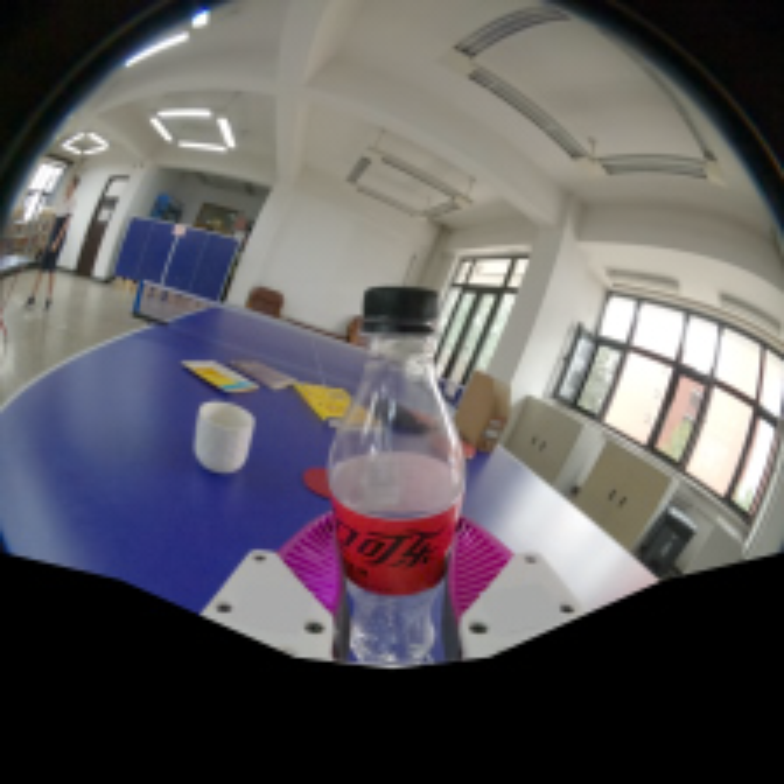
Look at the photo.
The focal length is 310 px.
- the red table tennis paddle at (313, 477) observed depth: 52.1 cm
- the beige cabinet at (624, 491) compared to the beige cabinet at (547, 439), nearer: The beige cabinet at (624, 491)
